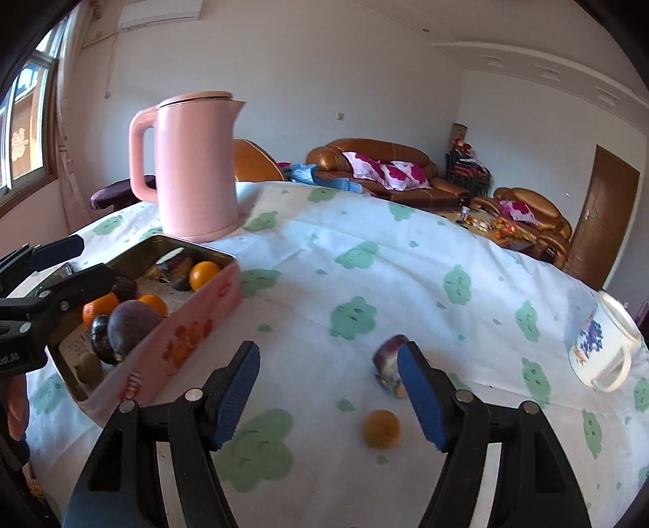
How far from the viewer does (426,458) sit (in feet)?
0.425

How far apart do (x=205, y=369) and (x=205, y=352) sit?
19 millimetres

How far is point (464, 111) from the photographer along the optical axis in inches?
124.50

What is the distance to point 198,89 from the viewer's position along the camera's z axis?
1533 mm

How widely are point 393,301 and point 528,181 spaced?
13.620ft

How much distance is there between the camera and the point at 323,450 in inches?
5.32

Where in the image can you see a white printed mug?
[604,349]

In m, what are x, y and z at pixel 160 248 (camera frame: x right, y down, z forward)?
(-0.219, -0.041, 0.272)

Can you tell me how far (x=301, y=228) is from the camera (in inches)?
15.04

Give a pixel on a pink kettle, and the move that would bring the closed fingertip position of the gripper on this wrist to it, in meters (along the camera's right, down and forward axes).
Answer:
[195, 167], offset (-0.187, -0.195, 0.160)

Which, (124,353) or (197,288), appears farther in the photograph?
(197,288)

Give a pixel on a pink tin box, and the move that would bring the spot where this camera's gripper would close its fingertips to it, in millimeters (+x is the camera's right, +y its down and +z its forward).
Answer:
(191,325), offset (-111, 0, 49)

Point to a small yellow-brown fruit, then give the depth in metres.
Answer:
(381, 429), 0.134 metres

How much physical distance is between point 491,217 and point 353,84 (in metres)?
2.133

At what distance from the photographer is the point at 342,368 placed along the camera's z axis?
7.62 inches

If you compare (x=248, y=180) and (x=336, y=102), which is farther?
(x=336, y=102)

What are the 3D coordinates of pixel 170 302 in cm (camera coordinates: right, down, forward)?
(-16.9, 2.4, 23.0)

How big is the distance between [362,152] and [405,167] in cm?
55.4

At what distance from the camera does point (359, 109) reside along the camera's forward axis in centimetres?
249.7

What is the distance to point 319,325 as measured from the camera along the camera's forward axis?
232 mm

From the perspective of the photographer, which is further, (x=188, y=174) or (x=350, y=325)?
(x=188, y=174)
